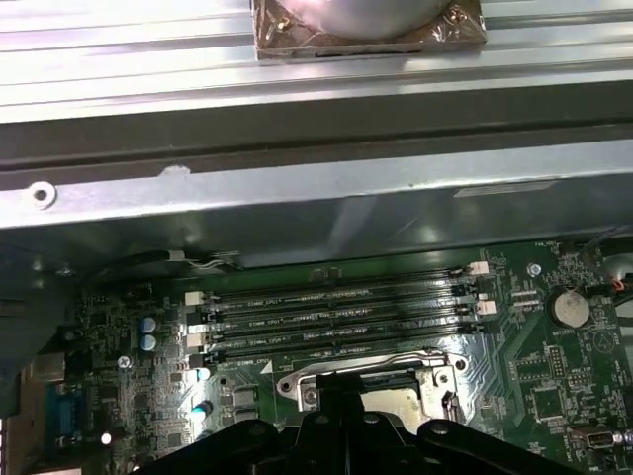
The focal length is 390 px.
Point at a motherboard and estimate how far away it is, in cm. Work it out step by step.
Position in the image: (174, 360)
Edges: (66, 359), (625, 357)
Size in the image = √((625 − 66)² + (359 − 357)²) = 559 px
True size ≈ 29.7 cm
Depth = focal length × true size ÷ size in the image = 390 × 29.7 ÷ 559 = 20.7 cm
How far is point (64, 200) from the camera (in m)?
0.068
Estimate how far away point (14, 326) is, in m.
0.137
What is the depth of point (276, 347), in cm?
21.1
